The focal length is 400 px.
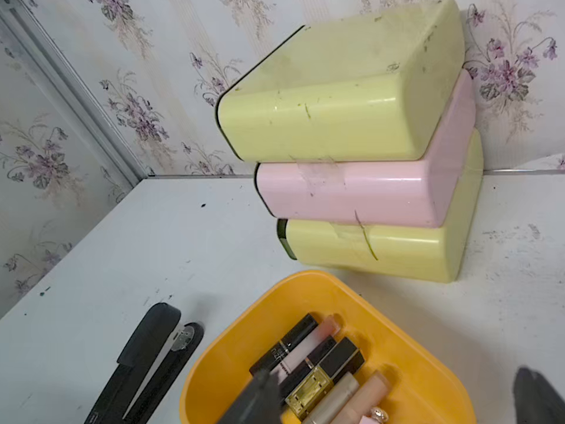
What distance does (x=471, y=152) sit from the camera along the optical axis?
1.426 feet

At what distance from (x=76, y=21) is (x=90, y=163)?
25.9 centimetres

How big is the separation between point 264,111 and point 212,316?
0.28m

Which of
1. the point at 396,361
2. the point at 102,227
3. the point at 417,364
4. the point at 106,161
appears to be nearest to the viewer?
the point at 417,364

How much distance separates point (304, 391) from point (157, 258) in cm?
36.7

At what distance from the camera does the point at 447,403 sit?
30.8 cm

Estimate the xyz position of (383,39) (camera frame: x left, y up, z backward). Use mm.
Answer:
(-95, 152, -350)

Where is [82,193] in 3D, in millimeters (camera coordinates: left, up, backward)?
(363, 41, -892)

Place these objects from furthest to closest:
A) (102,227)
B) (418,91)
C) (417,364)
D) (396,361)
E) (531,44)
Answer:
1. (102,227)
2. (531,44)
3. (396,361)
4. (417,364)
5. (418,91)

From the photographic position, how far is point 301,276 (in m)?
0.43

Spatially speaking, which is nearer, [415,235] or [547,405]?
[547,405]

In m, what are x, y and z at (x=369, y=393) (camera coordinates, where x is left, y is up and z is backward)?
(-0.079, -0.147, -0.356)

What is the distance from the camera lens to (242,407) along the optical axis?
90 mm

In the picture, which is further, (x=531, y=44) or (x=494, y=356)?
(x=531, y=44)

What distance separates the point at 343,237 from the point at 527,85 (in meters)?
0.29

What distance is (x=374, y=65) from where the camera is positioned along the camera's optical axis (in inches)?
12.31

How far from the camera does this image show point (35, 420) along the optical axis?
1.825 feet

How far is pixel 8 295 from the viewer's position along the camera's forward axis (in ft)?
2.69

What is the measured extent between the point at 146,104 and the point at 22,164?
0.22m

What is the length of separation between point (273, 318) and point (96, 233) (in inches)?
19.09

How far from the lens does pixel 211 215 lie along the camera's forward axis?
70.4 cm

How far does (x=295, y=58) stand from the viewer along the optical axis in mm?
406

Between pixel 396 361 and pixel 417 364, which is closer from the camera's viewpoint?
pixel 417 364
